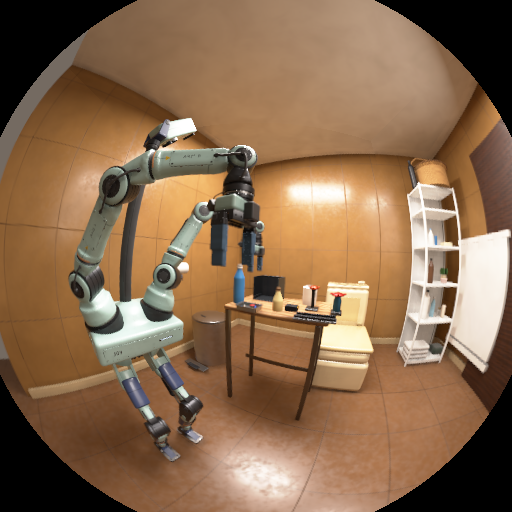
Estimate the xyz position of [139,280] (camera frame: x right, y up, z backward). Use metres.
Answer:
(-0.980, -0.206, -1.187)

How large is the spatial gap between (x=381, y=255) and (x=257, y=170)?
2.201 metres

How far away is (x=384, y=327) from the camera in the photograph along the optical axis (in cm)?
160.8

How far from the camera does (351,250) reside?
1.876 m

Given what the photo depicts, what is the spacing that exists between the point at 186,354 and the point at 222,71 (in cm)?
271.1

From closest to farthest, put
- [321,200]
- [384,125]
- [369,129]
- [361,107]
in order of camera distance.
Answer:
1. [361,107]
2. [384,125]
3. [369,129]
4. [321,200]

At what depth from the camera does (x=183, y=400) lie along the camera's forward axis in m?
0.494

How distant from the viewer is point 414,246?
1301 millimetres

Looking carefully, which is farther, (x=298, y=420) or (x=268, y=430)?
(x=298, y=420)

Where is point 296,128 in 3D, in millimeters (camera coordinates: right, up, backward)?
(470, 1481, -1547)

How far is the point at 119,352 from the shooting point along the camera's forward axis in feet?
1.158

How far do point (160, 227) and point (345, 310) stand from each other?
1.907 m

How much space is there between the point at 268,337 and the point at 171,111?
9.796 feet

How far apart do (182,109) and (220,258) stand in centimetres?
191.7

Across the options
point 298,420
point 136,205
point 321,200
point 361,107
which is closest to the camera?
point 136,205

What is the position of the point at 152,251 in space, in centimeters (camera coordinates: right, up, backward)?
(-91.1, 4.0, -130.5)

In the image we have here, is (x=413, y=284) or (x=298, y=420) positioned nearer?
(x=298, y=420)

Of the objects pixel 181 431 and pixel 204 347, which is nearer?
pixel 181 431

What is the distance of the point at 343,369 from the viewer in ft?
3.161

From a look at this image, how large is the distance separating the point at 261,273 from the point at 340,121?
2232 millimetres

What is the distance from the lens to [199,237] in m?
1.833

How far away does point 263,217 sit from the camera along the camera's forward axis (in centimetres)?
243.7

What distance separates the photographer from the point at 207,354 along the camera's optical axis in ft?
4.449
